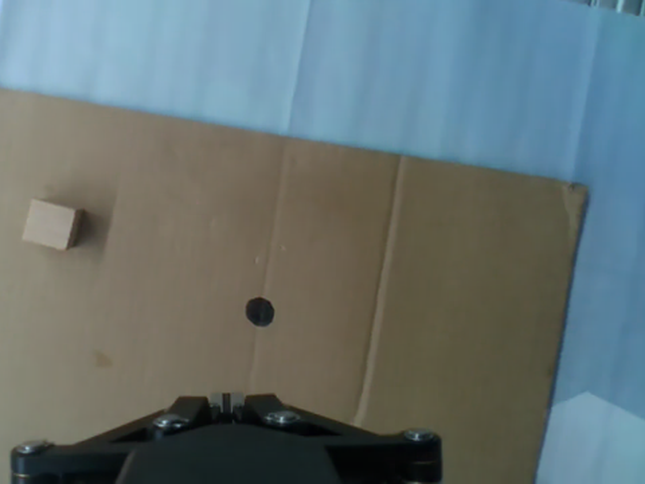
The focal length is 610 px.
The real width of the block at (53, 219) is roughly 34 mm.
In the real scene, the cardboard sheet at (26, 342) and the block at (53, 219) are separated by 100 mm, point to point.
